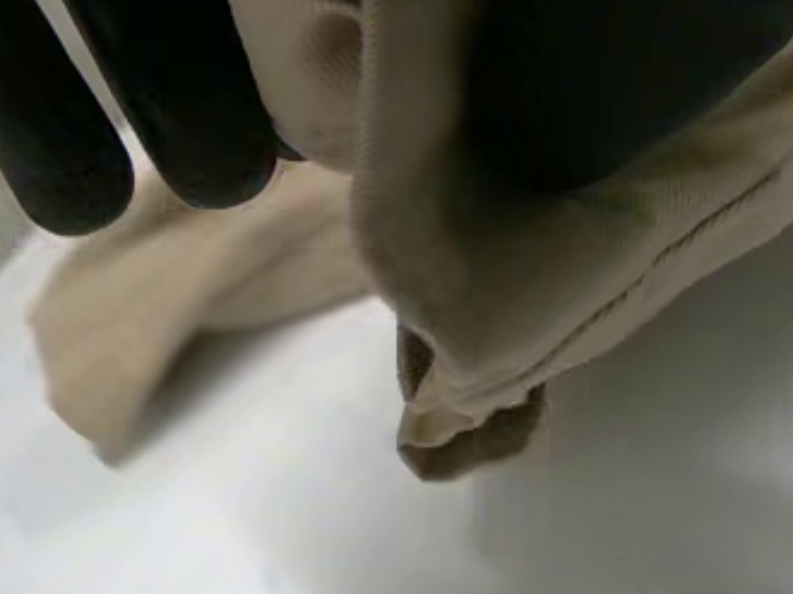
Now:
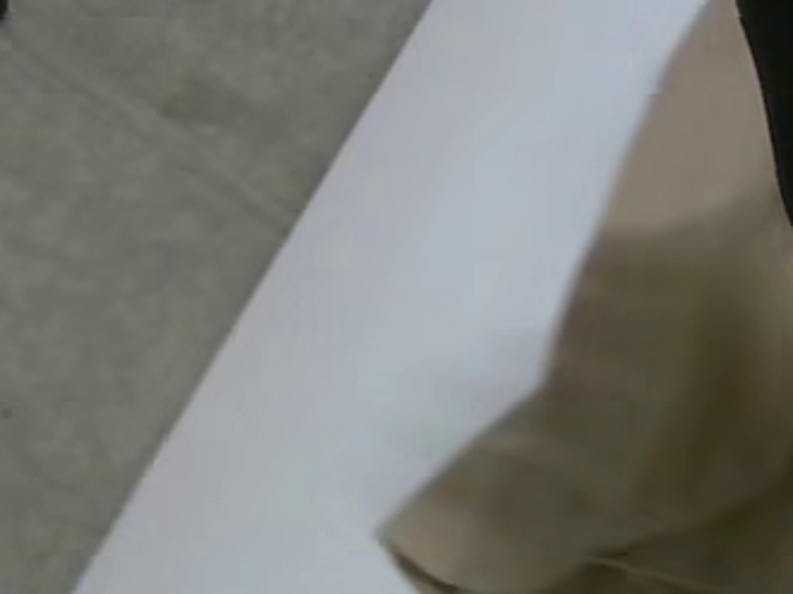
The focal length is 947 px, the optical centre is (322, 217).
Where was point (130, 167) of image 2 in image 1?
out of view
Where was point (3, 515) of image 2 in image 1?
out of view
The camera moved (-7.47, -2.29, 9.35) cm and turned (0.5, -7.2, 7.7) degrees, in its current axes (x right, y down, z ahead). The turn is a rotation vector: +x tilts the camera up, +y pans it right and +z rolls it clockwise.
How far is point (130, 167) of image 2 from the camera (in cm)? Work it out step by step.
Same point in image 1: out of view, so can't triangulate
Estimated depth ≈ 63.0 cm
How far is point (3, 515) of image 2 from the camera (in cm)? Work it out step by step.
Same point in image 1: out of view, so can't triangulate
Estimated depth ≈ 59.5 cm
